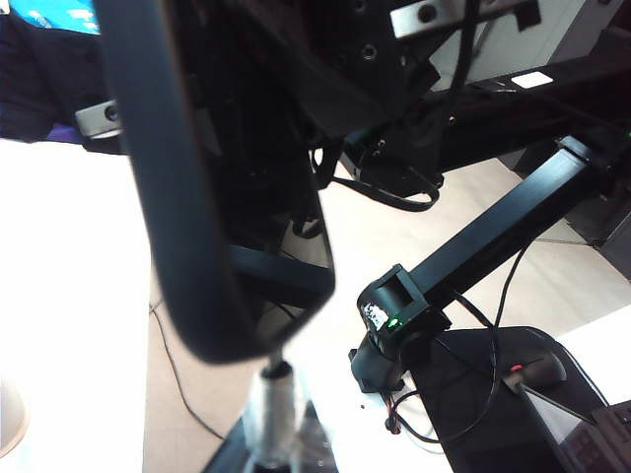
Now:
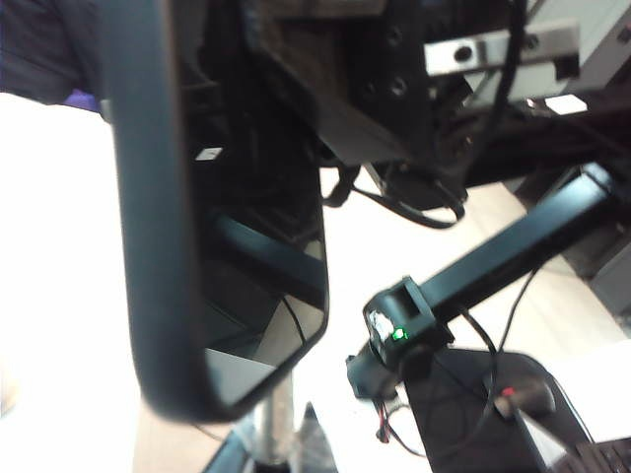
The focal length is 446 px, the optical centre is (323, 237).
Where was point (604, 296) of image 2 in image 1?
[617, 260]
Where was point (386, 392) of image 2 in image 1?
[392, 383]
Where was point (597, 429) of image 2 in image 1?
[612, 394]
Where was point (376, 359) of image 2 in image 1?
[375, 350]
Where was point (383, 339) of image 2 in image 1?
[378, 329]
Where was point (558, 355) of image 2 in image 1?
[576, 325]
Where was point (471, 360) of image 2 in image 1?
[477, 340]
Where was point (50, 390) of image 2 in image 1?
[58, 420]
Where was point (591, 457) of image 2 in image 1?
[607, 422]
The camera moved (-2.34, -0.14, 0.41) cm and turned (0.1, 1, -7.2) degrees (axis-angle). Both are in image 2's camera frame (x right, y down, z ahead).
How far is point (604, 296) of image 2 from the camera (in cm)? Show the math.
Match in image 1: (617, 260)
Lens distortion: small
With the camera's turn undone = (617, 260) rotated by (-0.1, -1, 7.2) degrees = (601, 296)
Disparity in x = 601 - 604 = -3 px, too small to triangulate
Estimated depth ≈ 318.0 cm
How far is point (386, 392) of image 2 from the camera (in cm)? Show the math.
Match in image 1: (392, 383)
Lens distortion: small
With the camera's turn undone = (392, 383) rotated by (-0.1, -1, 7.2) degrees = (365, 391)
Disparity in x = 365 - 386 = -21 px
Pixels from centre = 365 - 323 = 42 px
Depth = (focal length × move right - pixels from centre × move ahead) / disparity = (446 × (-2.34) - 42 × 0.41) / (-21) = (-1043.64 - 17.22) / (-21) = -1060.86 / (-21) = 50.5 cm
